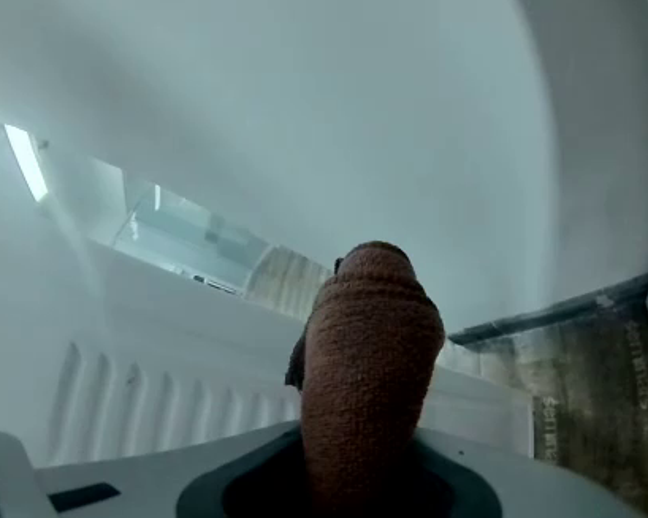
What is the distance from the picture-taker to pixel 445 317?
441 millimetres

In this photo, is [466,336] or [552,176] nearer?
[552,176]

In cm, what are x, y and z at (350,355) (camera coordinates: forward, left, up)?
(6.5, -0.8, -2.8)

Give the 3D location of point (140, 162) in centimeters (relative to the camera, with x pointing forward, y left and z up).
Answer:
(25.0, 21.9, 12.3)

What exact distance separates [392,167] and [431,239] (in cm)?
11.2

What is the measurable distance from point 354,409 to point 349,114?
0.20 m

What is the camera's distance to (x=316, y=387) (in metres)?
0.07

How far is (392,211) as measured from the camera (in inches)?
10.19

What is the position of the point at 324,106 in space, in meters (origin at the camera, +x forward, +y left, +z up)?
(0.184, 0.001, 0.124)

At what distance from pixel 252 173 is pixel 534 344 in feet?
2.00

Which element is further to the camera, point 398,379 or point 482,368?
point 482,368

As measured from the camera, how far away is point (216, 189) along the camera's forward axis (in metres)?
0.27

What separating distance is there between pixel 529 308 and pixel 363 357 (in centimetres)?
46.9

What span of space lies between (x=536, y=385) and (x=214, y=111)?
674 mm

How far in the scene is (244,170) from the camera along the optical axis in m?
0.25

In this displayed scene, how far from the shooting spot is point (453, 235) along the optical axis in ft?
0.87

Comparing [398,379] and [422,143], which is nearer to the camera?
[398,379]

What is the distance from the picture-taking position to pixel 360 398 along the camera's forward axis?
2.35 inches

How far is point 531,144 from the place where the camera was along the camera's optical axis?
157 mm

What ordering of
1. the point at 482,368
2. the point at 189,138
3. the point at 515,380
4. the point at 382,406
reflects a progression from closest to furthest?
the point at 382,406 → the point at 189,138 → the point at 515,380 → the point at 482,368

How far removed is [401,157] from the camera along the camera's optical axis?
0.676 feet

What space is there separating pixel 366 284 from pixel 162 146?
27.8 centimetres

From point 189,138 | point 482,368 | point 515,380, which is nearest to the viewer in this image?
point 189,138
